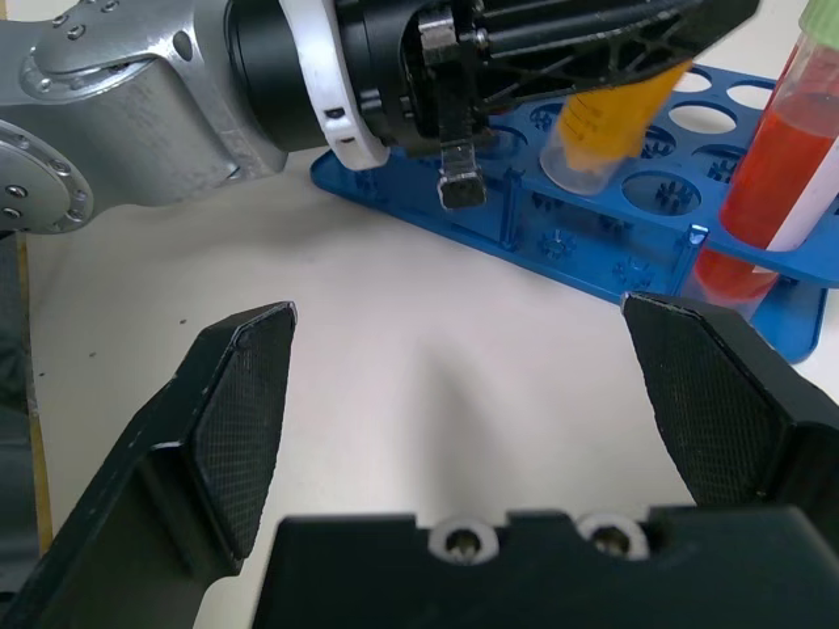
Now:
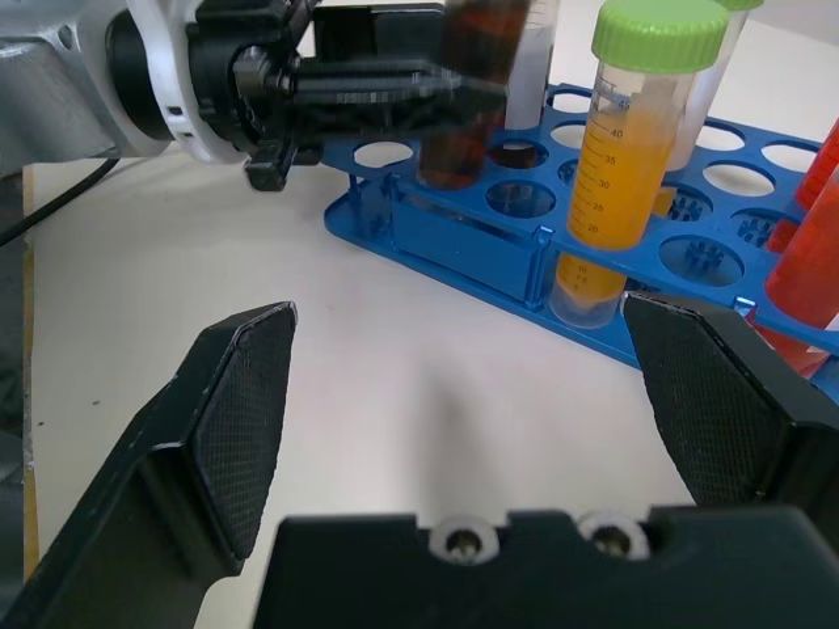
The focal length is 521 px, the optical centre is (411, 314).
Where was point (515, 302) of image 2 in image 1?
[492, 242]
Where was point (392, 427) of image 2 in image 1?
[381, 359]
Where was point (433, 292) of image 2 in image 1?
[416, 238]
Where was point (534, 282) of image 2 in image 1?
[509, 222]
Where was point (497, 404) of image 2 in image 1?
[477, 335]
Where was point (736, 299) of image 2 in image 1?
[691, 226]
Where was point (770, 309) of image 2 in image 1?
[722, 235]
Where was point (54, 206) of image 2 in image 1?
hidden
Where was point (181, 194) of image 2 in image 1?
hidden
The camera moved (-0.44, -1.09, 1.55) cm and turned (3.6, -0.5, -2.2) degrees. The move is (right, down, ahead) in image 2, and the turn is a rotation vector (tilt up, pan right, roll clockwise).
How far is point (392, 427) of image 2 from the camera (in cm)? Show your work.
In image 1: (381, 359)
Lens distortion: small
Without the rotation = (381, 359) rotated by (-3.6, 0.5, 2.2) degrees = (383, 391)
Shift in y = 391 - 427 = -36 px
Pixels from centre = 391 - 314 = 77 px
Depth = (focal length * move down - pixels from centre * move ahead) / shift = (521 * (-1.09) - 77 * 1.55) / (-36) = (-567.89 - 119.35) / (-36) = -687.24 / (-36) = 19.1 cm
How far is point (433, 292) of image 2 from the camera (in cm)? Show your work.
In image 1: (416, 238)
Lens distortion: small
Without the rotation = (416, 238) rotated by (-3.6, 0.5, 2.2) degrees = (423, 271)
Shift in y = 271 - 292 = -21 px
Pixels from centre = 271 - 314 = -43 px
Depth = (focal length * move down - pixels from centre * move ahead) / shift = (521 * (-1.09) - (-43) * 1.55) / (-21) = (-567.89 - (-66.65)) / (-21) = -501.24 / (-21) = 23.9 cm
